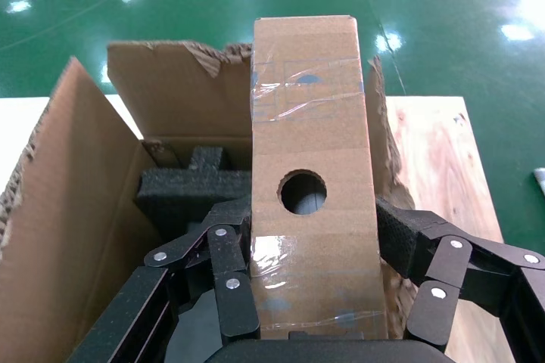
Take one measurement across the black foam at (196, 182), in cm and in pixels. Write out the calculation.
Actual size: about 13.7 cm
Edge pixels: (145, 213), (229, 163)
Apparent size = sqrt((229 - 145)^2 + (213 - 163)^2) = 98 px
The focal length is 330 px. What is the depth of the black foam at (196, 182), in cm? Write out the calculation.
Depth = focal length * actual size / apparent size = 330 * 13.7 / 98 = 46.1 cm
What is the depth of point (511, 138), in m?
1.58
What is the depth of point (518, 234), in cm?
136.5
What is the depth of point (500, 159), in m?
1.52
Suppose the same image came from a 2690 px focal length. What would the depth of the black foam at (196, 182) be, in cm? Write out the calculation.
Depth = focal length * actual size / apparent size = 2690 * 13.7 / 98 = 376.1 cm
